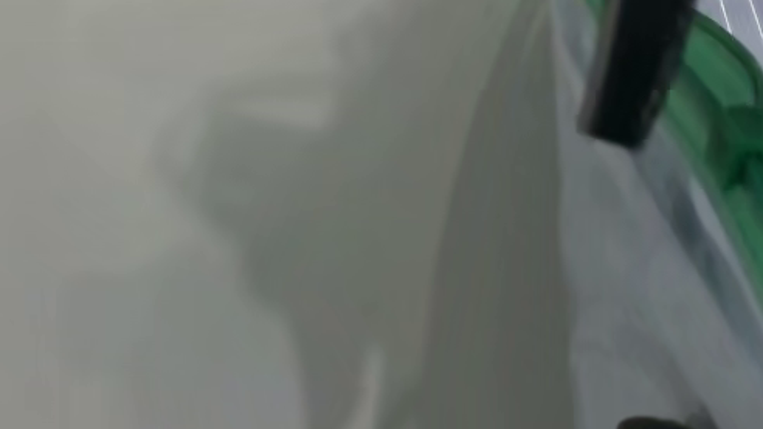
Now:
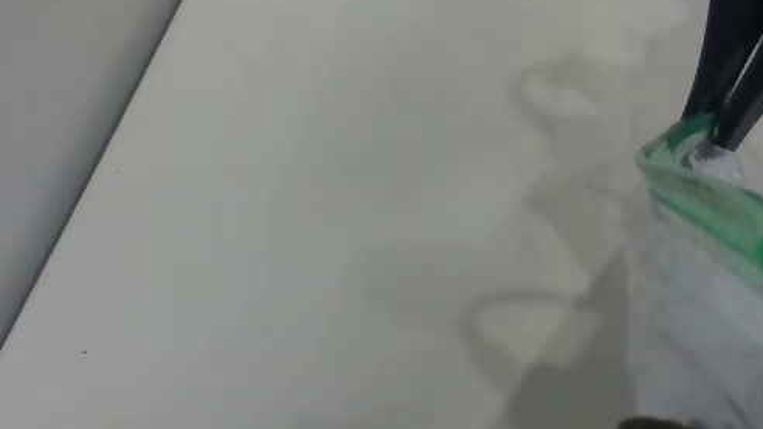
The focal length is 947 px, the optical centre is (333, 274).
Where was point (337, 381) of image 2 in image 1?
out of view
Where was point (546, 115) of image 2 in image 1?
out of view
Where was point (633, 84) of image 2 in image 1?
out of view
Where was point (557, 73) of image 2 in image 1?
out of view
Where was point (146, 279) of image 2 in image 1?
out of view
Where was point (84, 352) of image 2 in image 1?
out of view
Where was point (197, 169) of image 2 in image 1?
out of view
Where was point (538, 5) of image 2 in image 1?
out of view
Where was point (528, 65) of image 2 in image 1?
out of view
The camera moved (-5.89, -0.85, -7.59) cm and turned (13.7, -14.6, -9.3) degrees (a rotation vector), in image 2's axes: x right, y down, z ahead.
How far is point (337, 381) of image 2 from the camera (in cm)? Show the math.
Match in image 1: out of view, so can't triangulate
Estimated depth ≈ 38.5 cm
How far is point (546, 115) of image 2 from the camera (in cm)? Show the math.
Match in image 1: out of view, so can't triangulate
Estimated depth ≈ 45.0 cm
